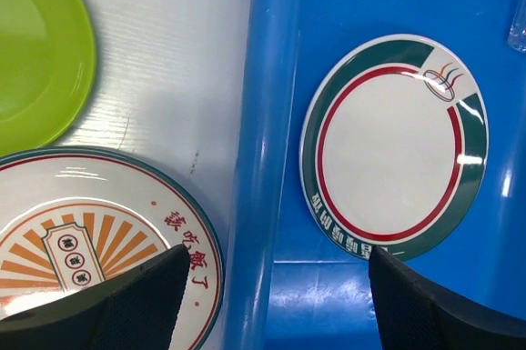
**Suppose the image is mirrored so that its top and bottom trade places. Is the lime-green plate near x=47, y=39 then on the left or right side?**
left

**Suppose a robot must pull the orange-patterned plate near x=87, y=213, not push it, so it lines up with the image centre. Which side of the orange-patterned plate near x=87, y=213 should the gripper hold, left or right?**
right

